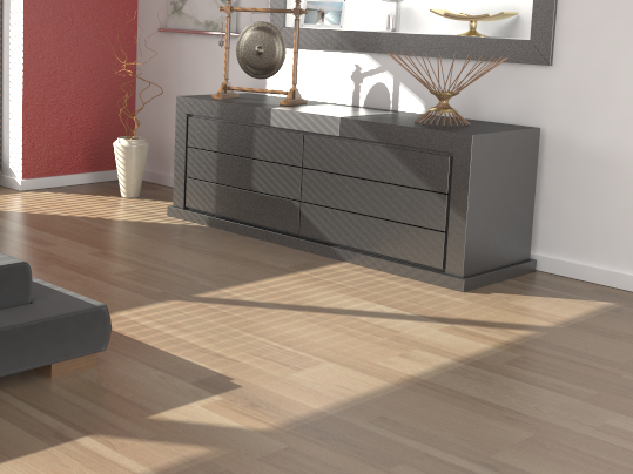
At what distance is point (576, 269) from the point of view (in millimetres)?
4397

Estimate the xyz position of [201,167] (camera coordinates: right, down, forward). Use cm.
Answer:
(-56, -34, 501)

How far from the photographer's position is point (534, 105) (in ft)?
14.5

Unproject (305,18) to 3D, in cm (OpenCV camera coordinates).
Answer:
(-5, -112, 528)

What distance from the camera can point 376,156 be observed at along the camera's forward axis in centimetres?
430

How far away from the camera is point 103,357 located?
311 centimetres

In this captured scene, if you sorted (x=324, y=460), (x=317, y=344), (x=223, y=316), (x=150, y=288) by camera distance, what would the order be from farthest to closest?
1. (x=150, y=288)
2. (x=223, y=316)
3. (x=317, y=344)
4. (x=324, y=460)

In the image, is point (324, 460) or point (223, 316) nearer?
point (324, 460)

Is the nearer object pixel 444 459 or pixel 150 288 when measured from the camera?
pixel 444 459

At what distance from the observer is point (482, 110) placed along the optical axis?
4.60 metres

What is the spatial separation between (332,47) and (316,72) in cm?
17

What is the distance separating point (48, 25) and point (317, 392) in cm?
342

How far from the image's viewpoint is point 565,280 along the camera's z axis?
14.3 ft

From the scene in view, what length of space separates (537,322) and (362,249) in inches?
35.6

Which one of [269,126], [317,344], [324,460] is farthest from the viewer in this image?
[269,126]

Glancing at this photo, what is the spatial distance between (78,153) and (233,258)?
6.24 feet

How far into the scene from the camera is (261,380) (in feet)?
9.89

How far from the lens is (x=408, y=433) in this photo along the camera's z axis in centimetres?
272

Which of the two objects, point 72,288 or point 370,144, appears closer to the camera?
point 72,288

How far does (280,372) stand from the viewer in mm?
3090

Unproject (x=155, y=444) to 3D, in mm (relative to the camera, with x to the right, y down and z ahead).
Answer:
(-390, 501, 2541)

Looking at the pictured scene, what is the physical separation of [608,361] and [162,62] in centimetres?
342

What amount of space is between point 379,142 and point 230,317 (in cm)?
112
